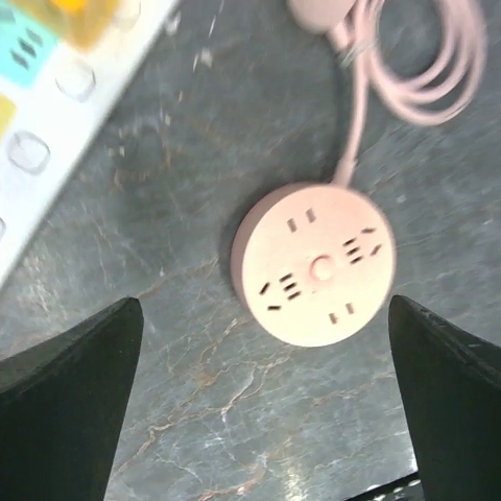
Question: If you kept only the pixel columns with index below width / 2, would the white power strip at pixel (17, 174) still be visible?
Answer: Yes

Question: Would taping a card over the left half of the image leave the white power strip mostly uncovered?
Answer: No

